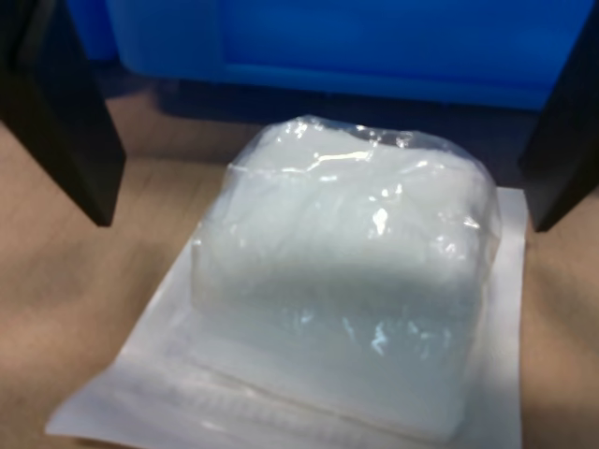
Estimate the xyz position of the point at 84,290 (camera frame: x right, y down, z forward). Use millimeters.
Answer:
(-45, 14, 120)

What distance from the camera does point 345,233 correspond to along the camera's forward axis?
95 mm

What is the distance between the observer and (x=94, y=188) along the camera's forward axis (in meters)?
0.104

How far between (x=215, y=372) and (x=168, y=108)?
9.7cm

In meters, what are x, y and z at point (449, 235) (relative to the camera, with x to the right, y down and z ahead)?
(0.025, 0.002, 0.097)

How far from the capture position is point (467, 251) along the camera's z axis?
0.316ft

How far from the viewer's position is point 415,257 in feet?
0.307

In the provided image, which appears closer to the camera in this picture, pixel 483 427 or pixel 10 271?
pixel 483 427

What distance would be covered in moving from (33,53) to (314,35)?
74 millimetres

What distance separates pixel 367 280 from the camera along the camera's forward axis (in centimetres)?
9.1

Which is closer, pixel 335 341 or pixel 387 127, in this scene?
pixel 335 341

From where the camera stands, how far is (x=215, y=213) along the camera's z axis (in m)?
0.100

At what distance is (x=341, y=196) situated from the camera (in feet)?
0.329

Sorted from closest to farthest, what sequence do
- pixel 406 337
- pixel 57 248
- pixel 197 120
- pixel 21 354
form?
1. pixel 406 337
2. pixel 21 354
3. pixel 57 248
4. pixel 197 120

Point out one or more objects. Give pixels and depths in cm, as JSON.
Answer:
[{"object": "packet", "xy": [347, 272], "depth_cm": 9.1}, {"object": "blue bin wall", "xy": [328, 47], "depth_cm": 14.3}]

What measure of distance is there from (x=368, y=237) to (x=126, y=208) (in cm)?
6.9

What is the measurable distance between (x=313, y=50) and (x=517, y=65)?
5.0cm

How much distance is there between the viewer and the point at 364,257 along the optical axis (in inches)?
3.65
